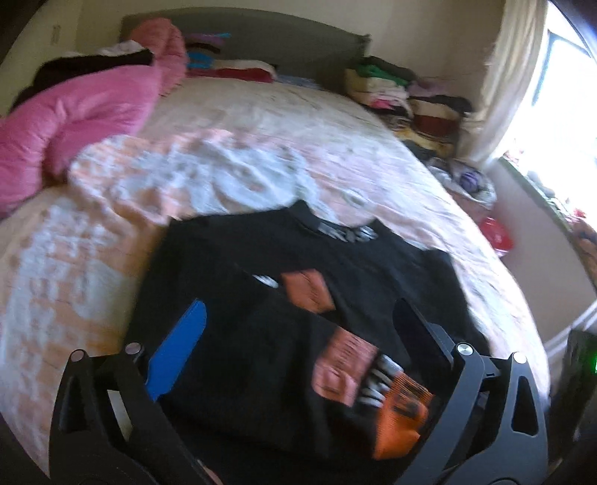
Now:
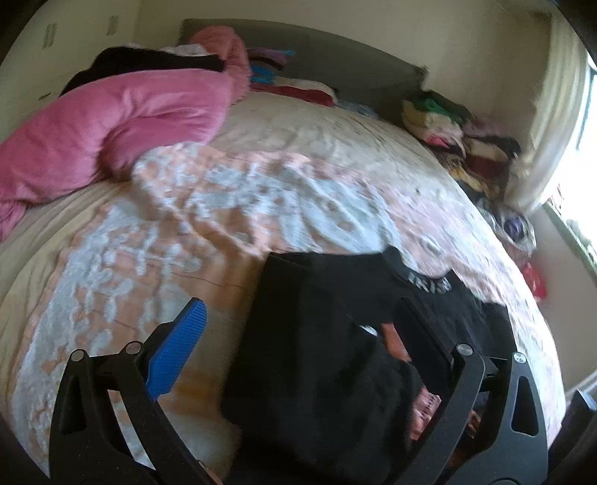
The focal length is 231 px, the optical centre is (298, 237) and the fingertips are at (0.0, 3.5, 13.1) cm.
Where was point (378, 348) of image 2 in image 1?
[271, 297]
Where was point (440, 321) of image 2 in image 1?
[359, 269]
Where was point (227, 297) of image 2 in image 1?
[135, 263]
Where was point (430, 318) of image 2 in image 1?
[347, 267]
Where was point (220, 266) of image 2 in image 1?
[132, 238]
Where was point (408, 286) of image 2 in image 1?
[319, 236]
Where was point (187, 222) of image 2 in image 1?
[110, 206]
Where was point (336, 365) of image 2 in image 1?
[219, 314]
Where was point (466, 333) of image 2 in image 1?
[394, 281]
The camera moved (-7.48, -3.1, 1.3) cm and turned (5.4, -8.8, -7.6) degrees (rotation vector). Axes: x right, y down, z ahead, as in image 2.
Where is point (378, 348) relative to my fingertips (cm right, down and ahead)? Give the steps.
Match in image 1: (271, 297)
Lens distortion: too large to triangulate
Depth ≈ 18.5 cm
Right of the camera ≈ 7.4 cm
Down from the camera ≈ 10.2 cm
From the fingertips = (right, down, depth) - fingertips = (7.4, 10.2, 18.5) - (0.0, 3.5, 13.1) = (7.4, 6.7, 5.4) cm
Between the fingers? no
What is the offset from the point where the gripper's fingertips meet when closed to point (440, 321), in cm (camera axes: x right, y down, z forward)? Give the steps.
Match in image 1: (359, 269)
Lens distortion: too large to triangulate
Depth ≈ 24.1 cm
Right of the camera ≈ 18.4 cm
Down from the camera ≈ 10.7 cm
From the fingertips = (right, down, depth) - fingertips = (18.4, 10.7, 24.1) - (0.0, 3.5, 13.1) = (18.4, 7.2, 11.0) cm
Between the fingers? no
